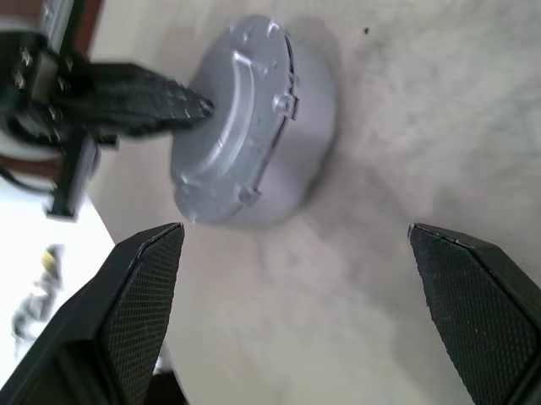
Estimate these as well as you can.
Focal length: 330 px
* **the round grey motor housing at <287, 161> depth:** 0.123 m.
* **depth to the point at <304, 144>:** 0.124 m.
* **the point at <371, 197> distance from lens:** 0.119 m.
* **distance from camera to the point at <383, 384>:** 0.106 m.
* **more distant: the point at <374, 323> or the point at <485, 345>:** The point at <374, 323>.
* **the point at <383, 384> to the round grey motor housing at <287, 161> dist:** 0.082 m.
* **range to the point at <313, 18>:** 0.153 m.
